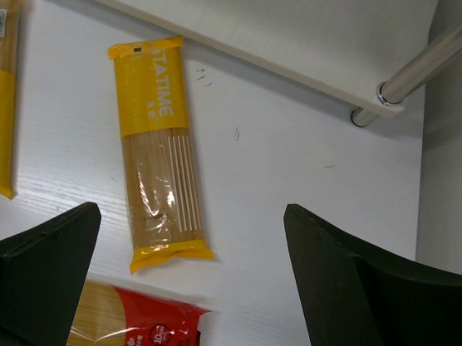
Input: If this photo were rotated 90 degrees counterclockwise, would the yellow packet at pixel [159, 163] end up nearer the top or bottom? Format: JSON
Output: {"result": "bottom"}
Input: From the wrist camera's view, if the gripper slides left, is it moving toward or away from the yellow packet at pixel [159, 163]? Format: JSON
Output: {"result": "toward"}
